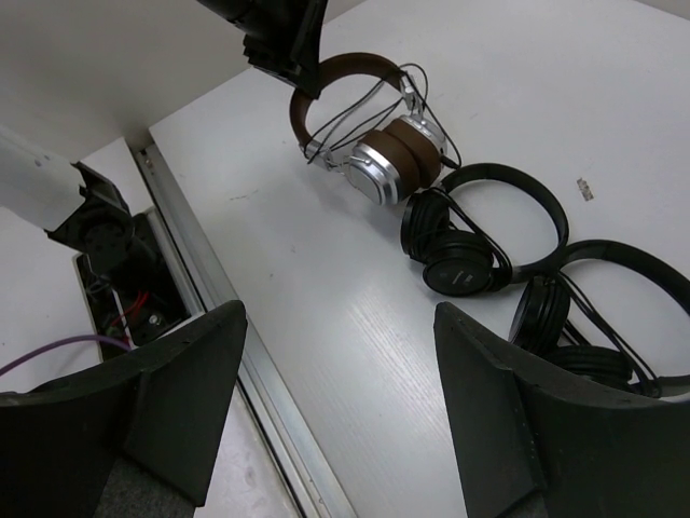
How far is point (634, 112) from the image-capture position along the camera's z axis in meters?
0.504

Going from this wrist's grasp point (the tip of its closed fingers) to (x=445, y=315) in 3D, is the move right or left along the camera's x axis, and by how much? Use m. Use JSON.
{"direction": "right", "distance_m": 0.034}

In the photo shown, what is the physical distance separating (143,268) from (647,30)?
0.726m

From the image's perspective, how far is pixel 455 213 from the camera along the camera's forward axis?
46.4 centimetres

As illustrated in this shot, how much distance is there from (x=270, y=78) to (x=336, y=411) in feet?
1.802

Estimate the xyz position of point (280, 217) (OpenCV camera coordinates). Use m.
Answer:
(-0.093, -0.049, 0.538)

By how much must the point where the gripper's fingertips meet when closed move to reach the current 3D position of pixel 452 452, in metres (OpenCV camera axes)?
(0.090, 0.149, 0.211)

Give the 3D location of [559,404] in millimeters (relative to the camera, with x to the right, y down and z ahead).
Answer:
(30, 22, 62)

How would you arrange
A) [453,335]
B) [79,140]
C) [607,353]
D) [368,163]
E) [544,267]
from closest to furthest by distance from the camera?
[453,335], [607,353], [544,267], [368,163], [79,140]

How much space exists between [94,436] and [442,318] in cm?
9.9

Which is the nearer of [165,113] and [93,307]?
[93,307]

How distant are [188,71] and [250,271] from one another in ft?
1.269

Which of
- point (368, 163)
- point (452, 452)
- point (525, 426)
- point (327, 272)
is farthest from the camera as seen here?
point (327, 272)

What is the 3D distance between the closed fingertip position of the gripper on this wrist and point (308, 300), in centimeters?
32.3

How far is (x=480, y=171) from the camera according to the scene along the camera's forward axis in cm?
48.2

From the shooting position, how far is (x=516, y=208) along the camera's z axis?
0.469 metres

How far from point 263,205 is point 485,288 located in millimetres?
303

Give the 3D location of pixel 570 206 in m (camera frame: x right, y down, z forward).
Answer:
(0.235, -0.053, 0.457)

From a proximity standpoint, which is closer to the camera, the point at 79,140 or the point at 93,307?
the point at 93,307

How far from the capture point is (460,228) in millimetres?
456

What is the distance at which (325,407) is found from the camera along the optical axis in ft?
1.326

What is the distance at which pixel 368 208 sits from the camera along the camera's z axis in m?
0.515

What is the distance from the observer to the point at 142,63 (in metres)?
0.633

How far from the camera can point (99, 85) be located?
62.4 cm

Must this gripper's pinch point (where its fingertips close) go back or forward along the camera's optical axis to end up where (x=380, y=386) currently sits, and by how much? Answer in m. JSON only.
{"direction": "forward", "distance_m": 0.253}

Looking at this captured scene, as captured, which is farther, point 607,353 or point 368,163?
point 368,163

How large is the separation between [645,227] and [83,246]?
570 millimetres
